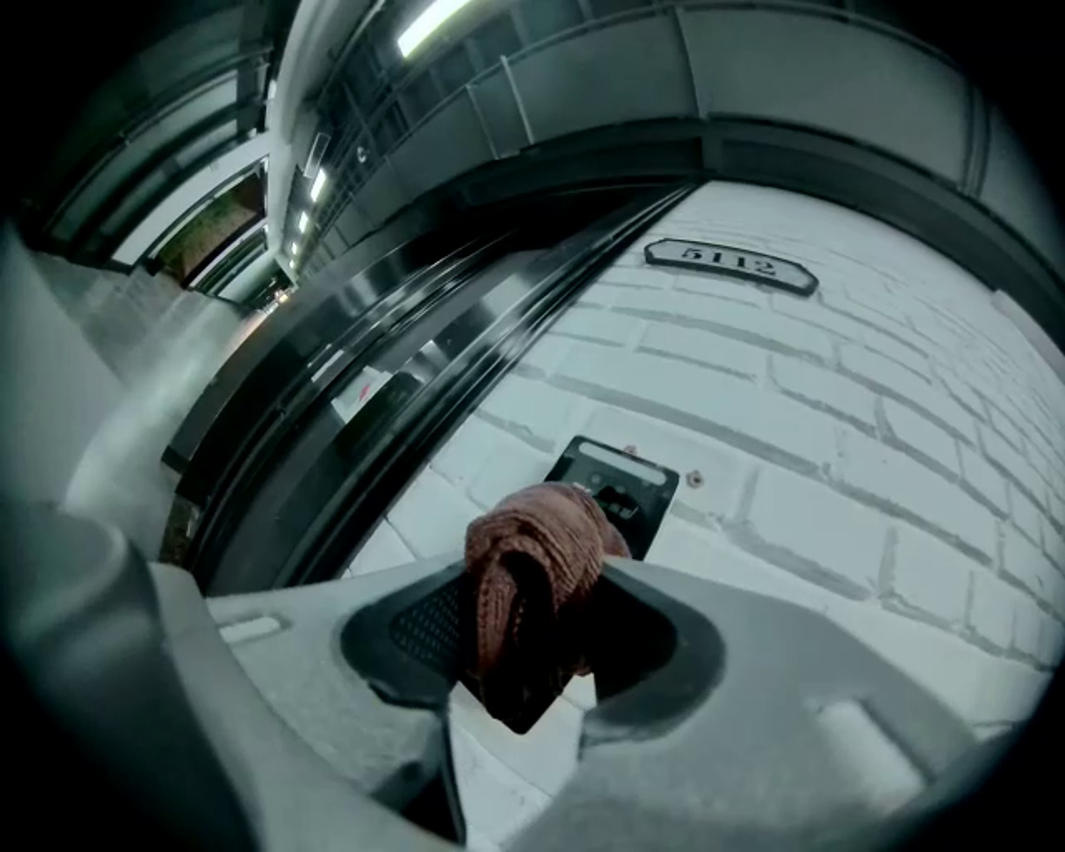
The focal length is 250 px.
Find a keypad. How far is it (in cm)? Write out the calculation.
Position in the image: (629, 481)
Endpoints: (553, 469), (662, 518)
Apparent span = sqrt((662 - 553)**2 + (518 - 469)**2) = 120 px
True span ~ 6.9 cm
Depth = focal length * true span / apparent span = 250 * 6.9 / 120 = 14.4 cm
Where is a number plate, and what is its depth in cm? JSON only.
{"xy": [729, 263], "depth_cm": 27.3}
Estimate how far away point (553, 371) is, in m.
0.24
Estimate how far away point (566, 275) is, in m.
0.30
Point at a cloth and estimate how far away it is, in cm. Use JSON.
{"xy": [534, 566], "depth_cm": 6.7}
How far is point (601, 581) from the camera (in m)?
0.07
